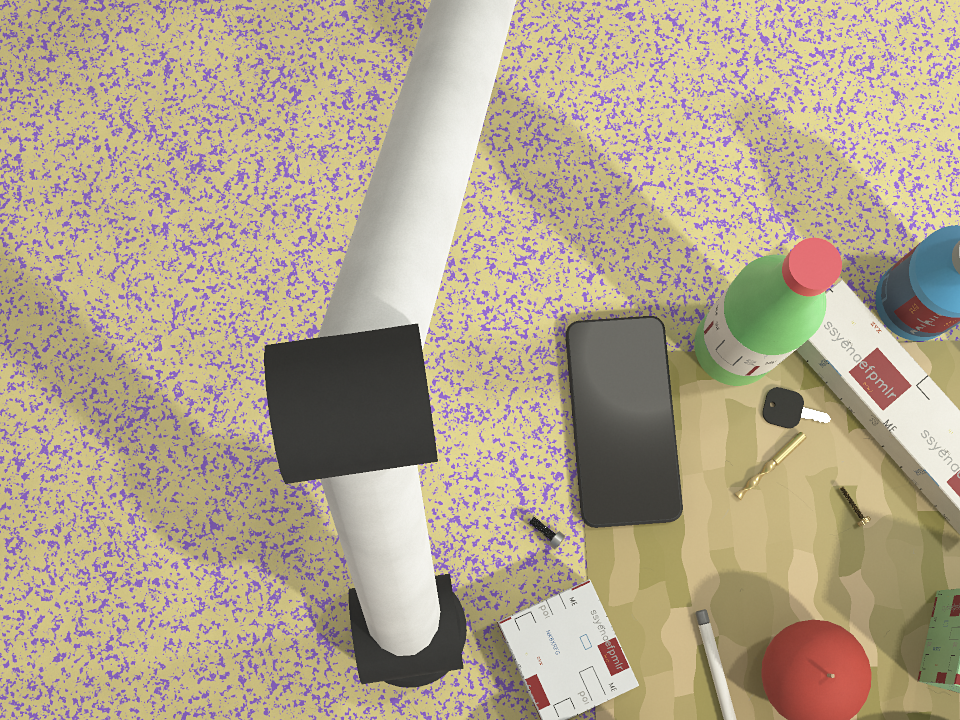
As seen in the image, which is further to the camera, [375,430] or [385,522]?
[385,522]

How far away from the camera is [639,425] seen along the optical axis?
1021 mm

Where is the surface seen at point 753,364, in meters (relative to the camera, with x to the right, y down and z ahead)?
(0.180, 0.003, 0.957)

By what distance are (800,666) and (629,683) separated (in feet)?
0.37

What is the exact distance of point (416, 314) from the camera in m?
0.62

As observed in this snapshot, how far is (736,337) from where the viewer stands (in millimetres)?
922

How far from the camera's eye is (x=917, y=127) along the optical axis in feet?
3.53

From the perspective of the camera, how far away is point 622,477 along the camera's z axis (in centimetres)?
101.4

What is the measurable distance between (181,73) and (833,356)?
20.24 inches

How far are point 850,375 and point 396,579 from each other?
410 millimetres

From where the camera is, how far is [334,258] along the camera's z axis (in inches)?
41.30

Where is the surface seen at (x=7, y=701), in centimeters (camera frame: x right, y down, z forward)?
(-32.1, 23.2, 98.7)

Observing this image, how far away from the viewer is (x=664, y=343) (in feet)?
3.39

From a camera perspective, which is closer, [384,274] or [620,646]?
[384,274]

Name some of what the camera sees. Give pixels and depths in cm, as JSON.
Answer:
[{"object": "bolt", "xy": [547, 533], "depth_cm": 100.6}, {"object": "phone", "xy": [623, 422], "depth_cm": 102.1}]

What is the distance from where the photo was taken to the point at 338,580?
1006mm

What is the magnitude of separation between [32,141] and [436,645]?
1.597ft

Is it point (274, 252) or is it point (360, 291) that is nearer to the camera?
point (360, 291)
